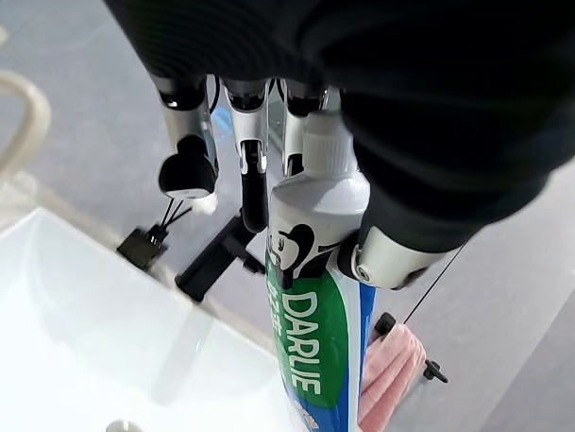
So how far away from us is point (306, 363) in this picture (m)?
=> It's about 0.130 meters away.
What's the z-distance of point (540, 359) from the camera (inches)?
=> That's 37.1 inches.
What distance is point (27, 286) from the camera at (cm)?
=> Estimated at 30.0 centimeters.
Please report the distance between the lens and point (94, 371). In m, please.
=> Looks like 0.341 meters.
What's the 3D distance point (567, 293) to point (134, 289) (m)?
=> My estimate is 1.315 meters.
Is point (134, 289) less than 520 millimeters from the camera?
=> Yes
